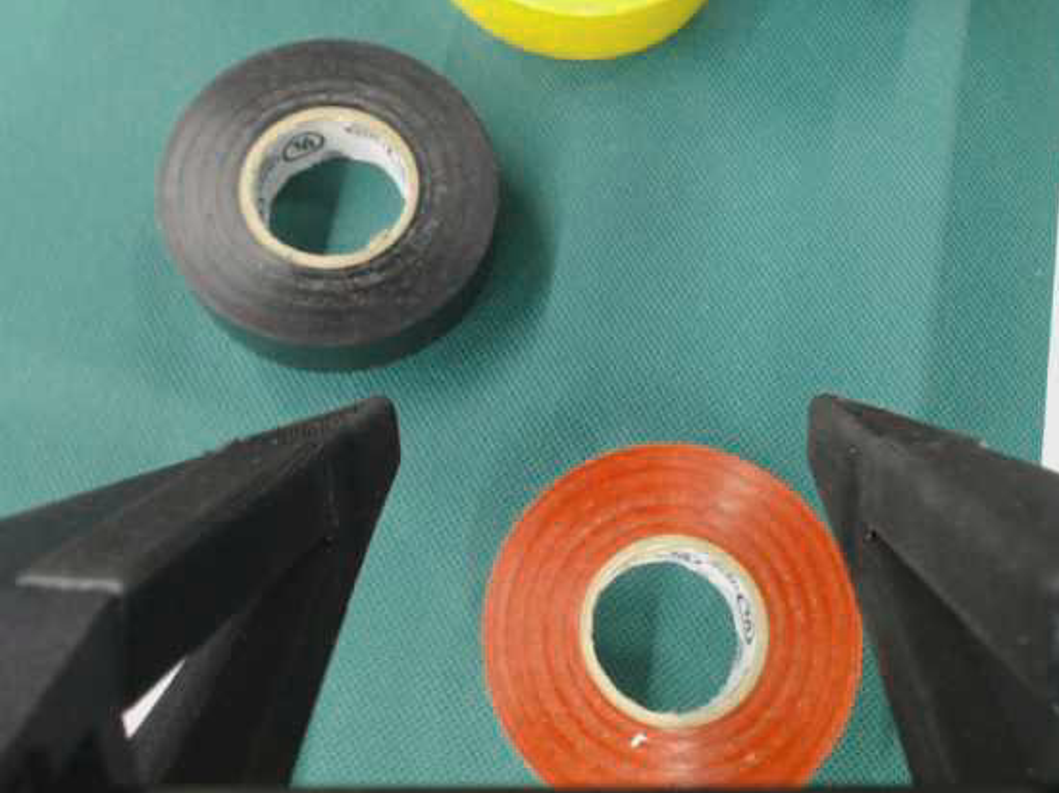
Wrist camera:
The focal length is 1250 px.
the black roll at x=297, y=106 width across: 68 millimetres
